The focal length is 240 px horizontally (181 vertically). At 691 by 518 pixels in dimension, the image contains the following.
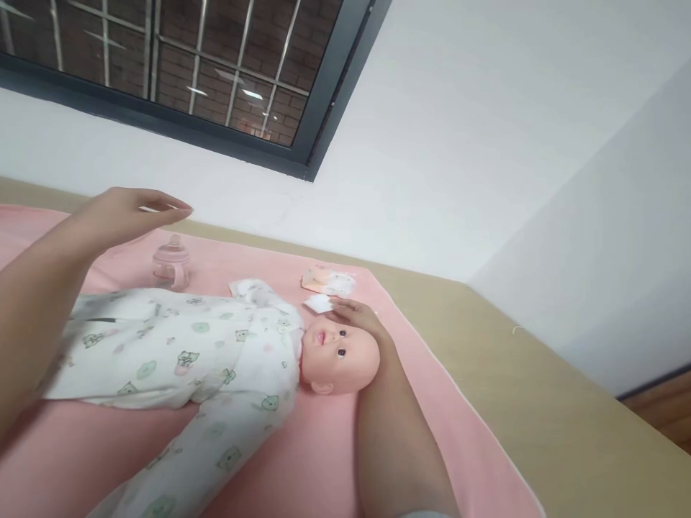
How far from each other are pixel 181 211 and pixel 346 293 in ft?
1.30

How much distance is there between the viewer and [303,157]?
27.30 inches

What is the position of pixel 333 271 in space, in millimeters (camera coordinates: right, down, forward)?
(-32, 42, 591)

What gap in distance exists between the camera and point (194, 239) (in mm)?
628

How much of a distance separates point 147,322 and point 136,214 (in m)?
0.16

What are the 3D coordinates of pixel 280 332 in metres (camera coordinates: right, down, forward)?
(-0.079, 0.119, 0.285)

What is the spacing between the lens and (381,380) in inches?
12.67

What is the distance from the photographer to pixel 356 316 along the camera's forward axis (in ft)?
1.40

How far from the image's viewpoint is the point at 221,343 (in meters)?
0.25

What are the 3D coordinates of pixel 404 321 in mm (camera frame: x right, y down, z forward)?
(138, 195, 568)

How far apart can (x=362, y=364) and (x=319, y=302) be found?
0.21m

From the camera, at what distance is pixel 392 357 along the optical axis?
0.36 metres

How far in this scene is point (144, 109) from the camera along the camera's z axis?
0.58 m

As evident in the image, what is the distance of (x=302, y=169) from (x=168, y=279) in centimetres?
54.7

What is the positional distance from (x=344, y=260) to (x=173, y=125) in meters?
0.72

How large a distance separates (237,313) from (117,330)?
0.12 meters

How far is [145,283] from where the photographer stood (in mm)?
391

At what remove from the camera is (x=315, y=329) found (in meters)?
0.30
